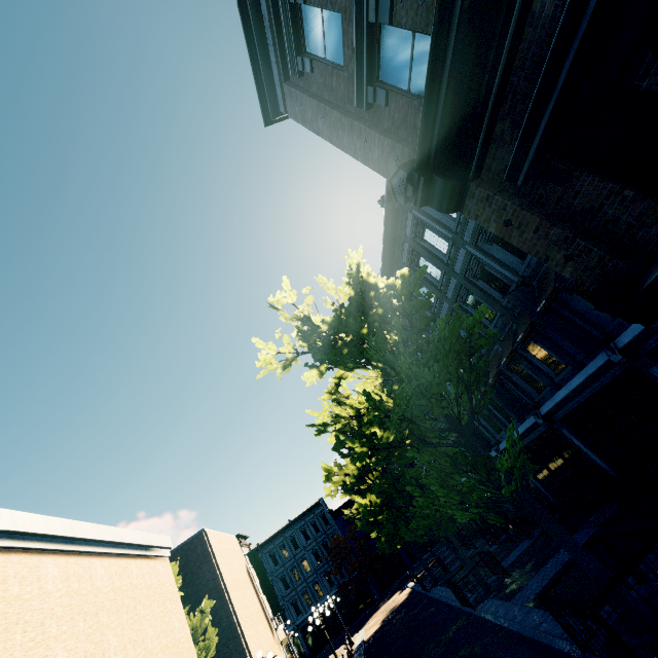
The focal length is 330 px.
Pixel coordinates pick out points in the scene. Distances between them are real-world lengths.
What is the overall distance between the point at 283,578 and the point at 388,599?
1508 cm

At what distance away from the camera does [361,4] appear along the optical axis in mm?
6086

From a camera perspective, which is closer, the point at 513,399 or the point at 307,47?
the point at 307,47

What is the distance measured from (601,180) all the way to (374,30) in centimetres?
504

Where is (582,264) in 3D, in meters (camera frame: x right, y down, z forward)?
(3.92, -0.99, 5.09)

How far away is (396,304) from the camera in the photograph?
27.5 ft

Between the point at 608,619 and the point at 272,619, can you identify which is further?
the point at 272,619

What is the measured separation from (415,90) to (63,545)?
16.7 m

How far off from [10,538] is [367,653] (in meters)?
21.9

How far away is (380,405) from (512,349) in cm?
756

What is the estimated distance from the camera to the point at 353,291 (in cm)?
848

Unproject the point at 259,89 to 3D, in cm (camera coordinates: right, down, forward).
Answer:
(-217, -746, 1027)

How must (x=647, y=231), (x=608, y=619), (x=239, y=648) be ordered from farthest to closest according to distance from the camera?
(x=239, y=648) > (x=608, y=619) > (x=647, y=231)

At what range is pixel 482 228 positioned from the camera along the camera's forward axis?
11562 mm

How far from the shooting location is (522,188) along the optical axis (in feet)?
18.2

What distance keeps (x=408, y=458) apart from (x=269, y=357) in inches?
182

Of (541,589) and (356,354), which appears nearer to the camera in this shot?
(356,354)

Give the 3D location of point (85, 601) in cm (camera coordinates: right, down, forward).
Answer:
(-801, 899, 1084)

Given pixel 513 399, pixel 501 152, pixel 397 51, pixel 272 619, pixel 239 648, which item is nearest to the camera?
pixel 501 152

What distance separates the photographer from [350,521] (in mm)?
45906

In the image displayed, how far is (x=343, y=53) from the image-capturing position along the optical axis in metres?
7.34

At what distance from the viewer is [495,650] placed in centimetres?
957

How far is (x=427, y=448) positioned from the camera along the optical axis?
748cm
